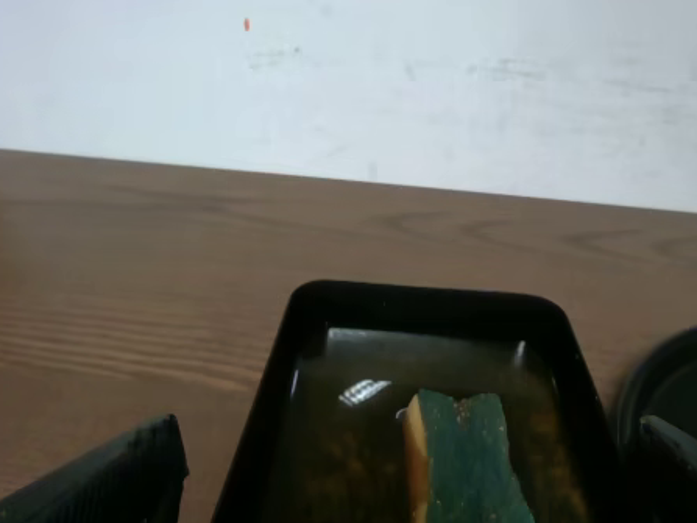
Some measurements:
[request] How much greater is the camera distance to the spot at pixel 283,38 than to the green-and-yellow sponge at pixel 465,466? Tell me briefly.
[reply] by 29.1 centimetres
[request] Please compute the straight-line distance between the spot at pixel 314,445 and the green-and-yellow sponge at pixel 465,466. Tell me briefly.
[reply] Approximately 8.7 centimetres.
[request] Camera-to-spot at pixel 421,186 range? Answer in a sentence.
[reply] I'd estimate 59.4 centimetres.
[request] Depth check: which is nearer the camera, the spot at pixel 169,74 or the spot at pixel 19,486? Answer in a sentence.
[reply] The spot at pixel 19,486 sits closer.
